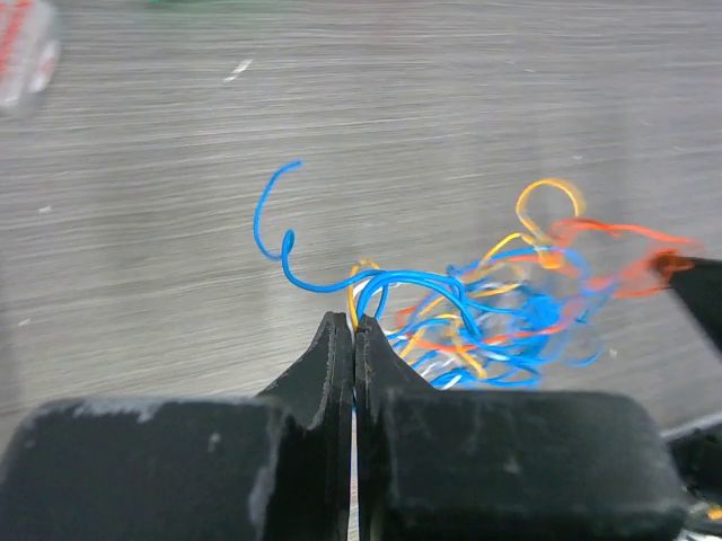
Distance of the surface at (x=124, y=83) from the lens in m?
0.294 m.
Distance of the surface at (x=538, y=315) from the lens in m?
0.401 m.
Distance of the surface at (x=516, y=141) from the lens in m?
0.390 m.
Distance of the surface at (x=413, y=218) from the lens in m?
0.361 m.
